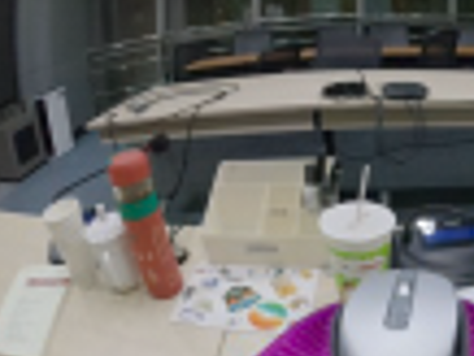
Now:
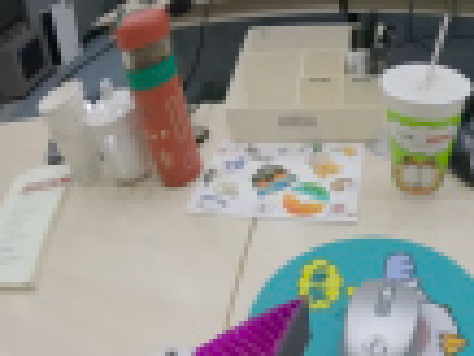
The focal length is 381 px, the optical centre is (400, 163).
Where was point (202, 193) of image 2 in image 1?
[183, 306]
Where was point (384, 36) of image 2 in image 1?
[332, 173]
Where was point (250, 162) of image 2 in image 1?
[223, 282]
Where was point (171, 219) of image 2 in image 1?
[158, 326]
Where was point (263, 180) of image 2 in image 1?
[233, 298]
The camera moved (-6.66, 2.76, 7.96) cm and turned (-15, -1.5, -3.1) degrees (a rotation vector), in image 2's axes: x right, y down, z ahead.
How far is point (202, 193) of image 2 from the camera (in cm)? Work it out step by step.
Same point in image 1: (183, 306)
Lens distortion: too large to triangulate
Depth ≈ 42.6 cm
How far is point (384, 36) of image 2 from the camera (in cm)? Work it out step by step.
Same point in image 1: (332, 173)
Lens distortion: too large to triangulate
Depth ≈ 51.3 cm
